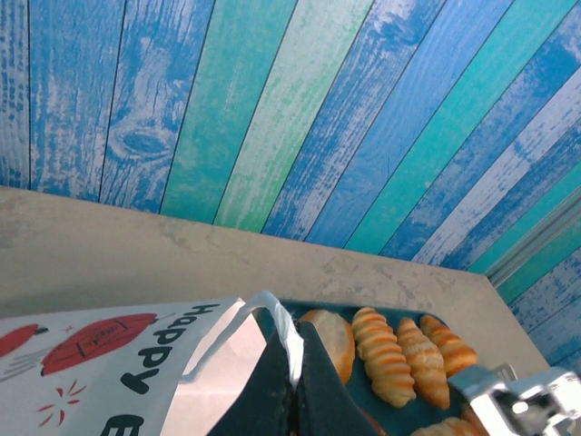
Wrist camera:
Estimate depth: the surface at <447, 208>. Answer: 0.746 metres
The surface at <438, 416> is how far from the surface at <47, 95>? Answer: 0.700 metres
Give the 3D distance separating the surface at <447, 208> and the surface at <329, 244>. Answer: 0.261 metres
